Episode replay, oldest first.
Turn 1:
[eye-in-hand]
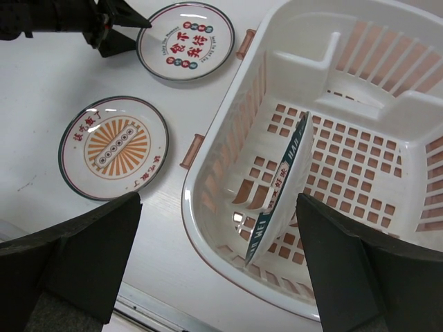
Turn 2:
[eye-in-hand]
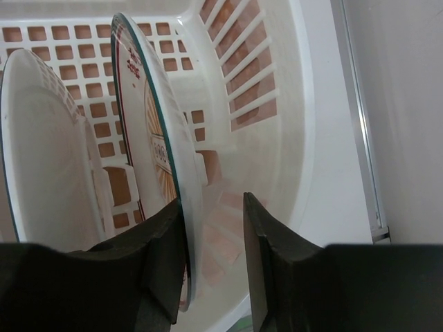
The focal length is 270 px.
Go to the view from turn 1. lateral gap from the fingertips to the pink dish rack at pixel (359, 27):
right 199 millimetres
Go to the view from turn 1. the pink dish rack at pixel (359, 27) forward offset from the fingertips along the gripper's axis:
330 millimetres
